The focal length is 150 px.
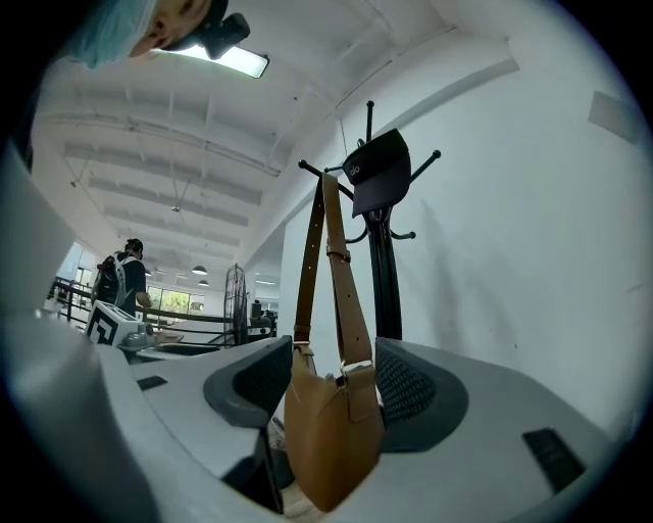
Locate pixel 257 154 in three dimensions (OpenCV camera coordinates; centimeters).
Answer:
(-111.6, -167.8, 202.1)

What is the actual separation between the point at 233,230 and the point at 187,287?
2.762m

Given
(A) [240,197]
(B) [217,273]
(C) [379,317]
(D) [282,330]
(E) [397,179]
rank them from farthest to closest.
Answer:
(B) [217,273] → (A) [240,197] → (D) [282,330] → (C) [379,317] → (E) [397,179]

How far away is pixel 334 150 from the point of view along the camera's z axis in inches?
44.47

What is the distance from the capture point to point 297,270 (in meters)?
1.270

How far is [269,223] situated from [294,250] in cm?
108.8

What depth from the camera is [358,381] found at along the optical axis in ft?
0.428

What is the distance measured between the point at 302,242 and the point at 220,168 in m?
2.756

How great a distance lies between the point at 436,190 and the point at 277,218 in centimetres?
184.3

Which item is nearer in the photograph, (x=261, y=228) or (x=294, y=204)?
(x=294, y=204)

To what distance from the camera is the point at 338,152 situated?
42.11 inches

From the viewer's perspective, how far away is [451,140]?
1.517 ft

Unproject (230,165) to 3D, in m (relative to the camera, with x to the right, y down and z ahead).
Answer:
(-1.883, -1.822, 2.378)

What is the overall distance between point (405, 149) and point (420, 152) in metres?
0.562

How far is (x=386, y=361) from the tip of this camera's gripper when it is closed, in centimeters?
5.1

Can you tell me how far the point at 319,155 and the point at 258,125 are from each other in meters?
1.422

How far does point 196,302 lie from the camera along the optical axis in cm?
412.5

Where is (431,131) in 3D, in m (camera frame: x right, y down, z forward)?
(0.511, -0.646, 0.542)

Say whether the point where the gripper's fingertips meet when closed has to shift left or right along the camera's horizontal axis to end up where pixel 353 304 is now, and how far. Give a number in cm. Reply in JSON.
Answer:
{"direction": "right", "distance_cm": 3.4}

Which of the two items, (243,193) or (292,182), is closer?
(292,182)

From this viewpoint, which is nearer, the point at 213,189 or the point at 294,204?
the point at 294,204

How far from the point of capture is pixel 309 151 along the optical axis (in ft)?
5.216

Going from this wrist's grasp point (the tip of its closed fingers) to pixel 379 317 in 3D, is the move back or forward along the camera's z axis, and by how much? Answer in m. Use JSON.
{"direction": "forward", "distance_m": 0.189}

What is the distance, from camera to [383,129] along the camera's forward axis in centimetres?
74.4

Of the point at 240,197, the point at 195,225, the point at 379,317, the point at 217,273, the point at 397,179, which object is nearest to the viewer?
the point at 397,179

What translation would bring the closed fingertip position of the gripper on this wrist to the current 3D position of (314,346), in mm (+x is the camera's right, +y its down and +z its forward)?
(-79, 490, 791)

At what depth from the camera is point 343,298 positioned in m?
0.162
